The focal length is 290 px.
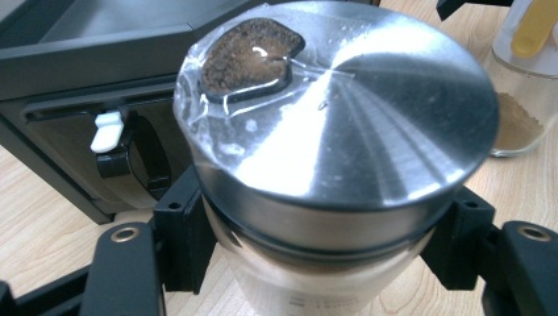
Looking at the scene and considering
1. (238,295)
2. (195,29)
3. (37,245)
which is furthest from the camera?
(37,245)

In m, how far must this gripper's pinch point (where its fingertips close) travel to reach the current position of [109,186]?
0.080

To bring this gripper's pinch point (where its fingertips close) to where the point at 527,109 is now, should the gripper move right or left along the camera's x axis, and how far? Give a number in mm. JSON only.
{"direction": "right", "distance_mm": 136}

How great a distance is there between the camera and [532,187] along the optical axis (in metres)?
0.166

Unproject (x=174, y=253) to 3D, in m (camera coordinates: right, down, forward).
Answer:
(-0.026, 0.023, 0.070)

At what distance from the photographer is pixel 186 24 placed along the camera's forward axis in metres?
0.114

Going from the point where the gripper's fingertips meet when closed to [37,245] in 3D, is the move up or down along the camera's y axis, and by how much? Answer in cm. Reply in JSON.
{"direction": "down", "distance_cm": 4.6}

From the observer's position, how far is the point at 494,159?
0.601 ft

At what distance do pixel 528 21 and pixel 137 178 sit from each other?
205mm

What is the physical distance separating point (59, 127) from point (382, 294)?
16.4 centimetres

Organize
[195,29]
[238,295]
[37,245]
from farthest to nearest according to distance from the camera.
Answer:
[37,245]
[238,295]
[195,29]

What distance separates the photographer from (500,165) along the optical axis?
0.180 m

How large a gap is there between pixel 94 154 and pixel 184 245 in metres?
0.089

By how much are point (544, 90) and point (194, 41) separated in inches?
7.40

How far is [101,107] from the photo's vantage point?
120 mm

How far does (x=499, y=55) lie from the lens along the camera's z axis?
6.55 inches

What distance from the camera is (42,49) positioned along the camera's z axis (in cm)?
10.9

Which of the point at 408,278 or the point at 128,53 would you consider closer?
the point at 128,53

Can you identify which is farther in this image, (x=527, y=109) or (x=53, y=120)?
(x=527, y=109)

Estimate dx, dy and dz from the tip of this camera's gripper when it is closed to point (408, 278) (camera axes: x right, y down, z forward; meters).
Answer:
(0.055, 0.052, 0.027)

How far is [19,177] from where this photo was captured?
0.223 m

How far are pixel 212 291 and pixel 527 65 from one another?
0.207m

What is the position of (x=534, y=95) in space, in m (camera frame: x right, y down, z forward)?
(0.146, -0.036, 0.161)

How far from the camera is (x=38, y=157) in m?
0.132

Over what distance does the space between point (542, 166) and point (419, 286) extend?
0.117 meters

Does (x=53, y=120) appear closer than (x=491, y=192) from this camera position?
Yes

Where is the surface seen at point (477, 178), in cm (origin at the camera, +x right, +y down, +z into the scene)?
(12.1, 1.2, 17.4)
